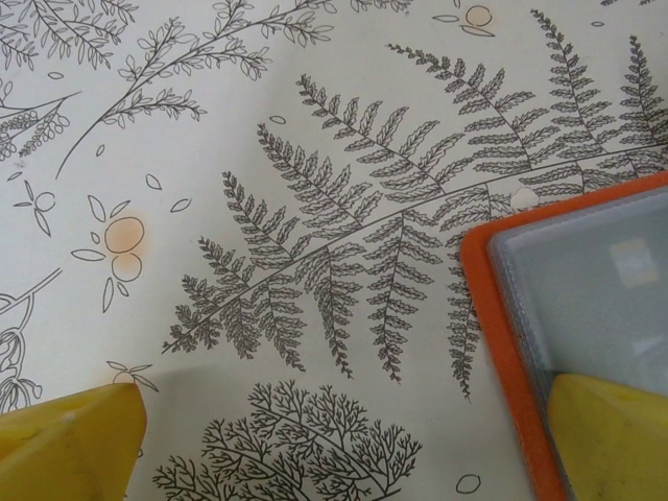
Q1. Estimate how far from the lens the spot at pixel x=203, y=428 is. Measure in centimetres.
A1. 11 cm.

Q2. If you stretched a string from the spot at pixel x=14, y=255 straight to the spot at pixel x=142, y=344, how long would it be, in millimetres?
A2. 53 mm.

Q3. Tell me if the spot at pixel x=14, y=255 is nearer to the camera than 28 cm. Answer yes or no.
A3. Yes.

